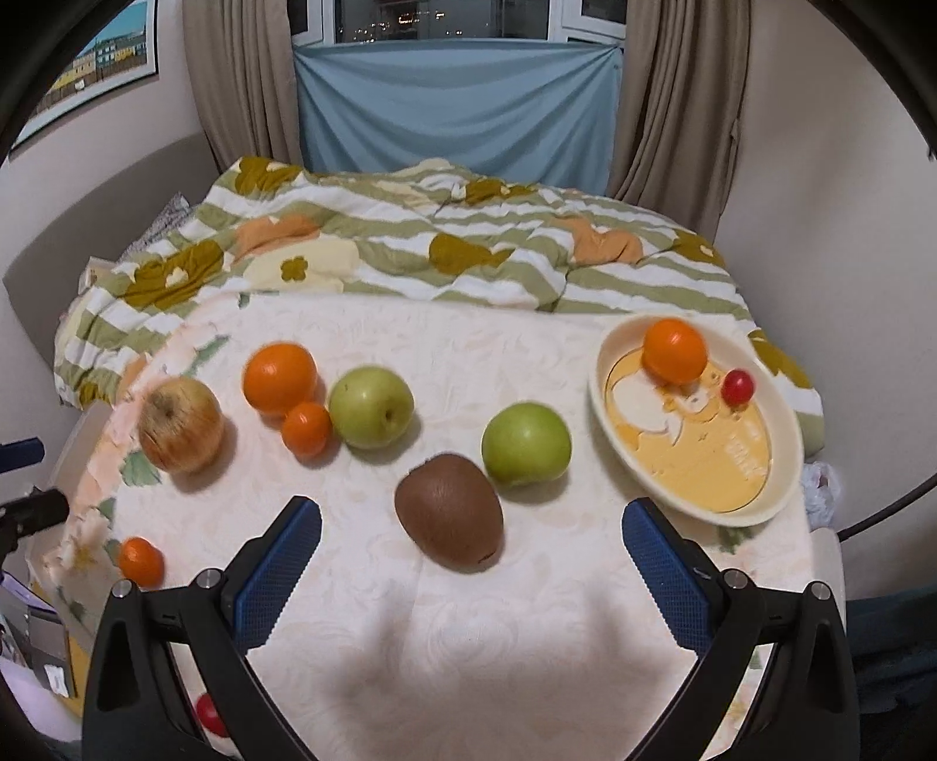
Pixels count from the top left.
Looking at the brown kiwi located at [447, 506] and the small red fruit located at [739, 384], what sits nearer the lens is the brown kiwi.
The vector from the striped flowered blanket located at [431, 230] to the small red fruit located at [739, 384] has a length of 68 centimetres.
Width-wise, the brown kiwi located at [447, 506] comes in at 5 centimetres.
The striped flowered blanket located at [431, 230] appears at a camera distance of 73 centimetres.
